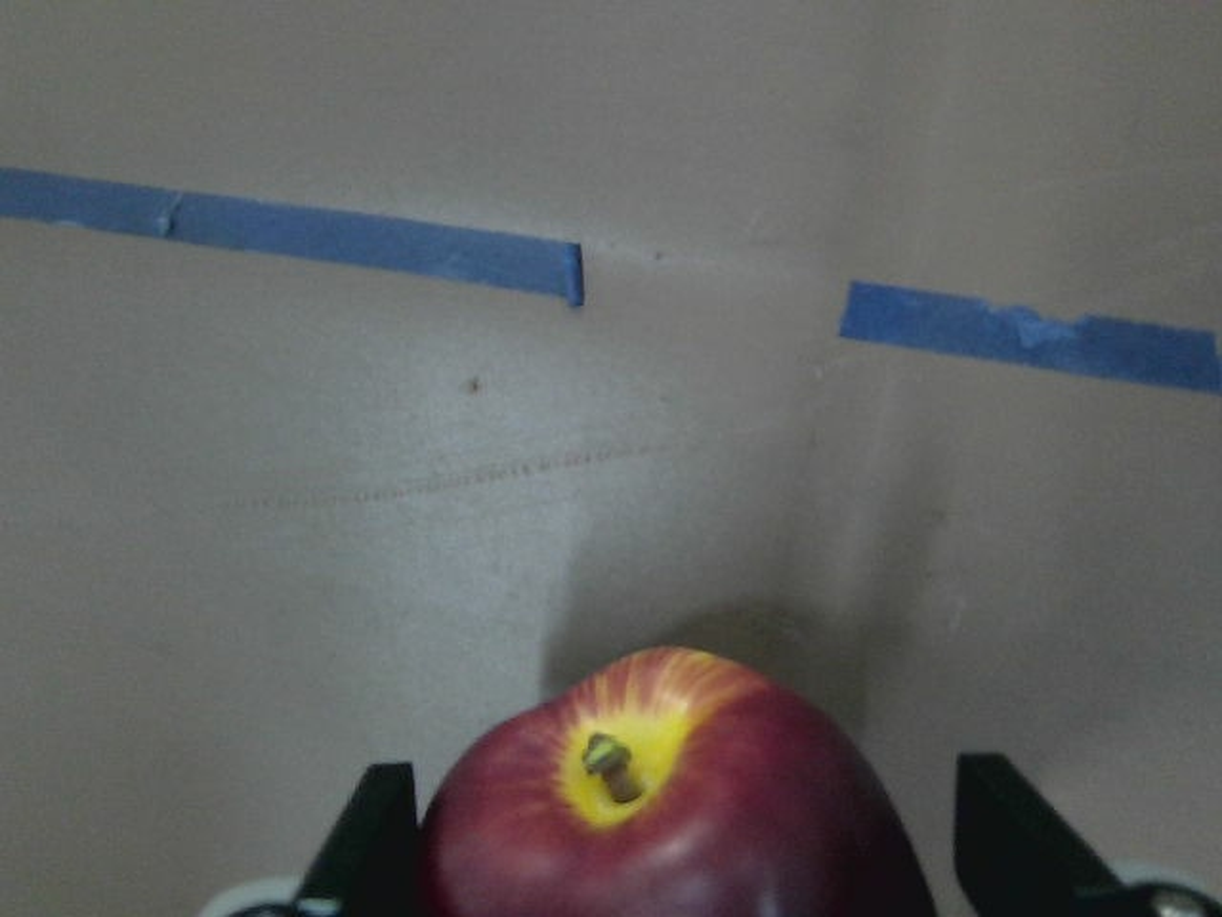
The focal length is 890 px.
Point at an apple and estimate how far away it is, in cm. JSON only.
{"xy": [676, 788], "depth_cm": 12.8}
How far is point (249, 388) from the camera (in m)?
0.175
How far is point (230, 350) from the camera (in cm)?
17.5
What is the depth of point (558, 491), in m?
0.166
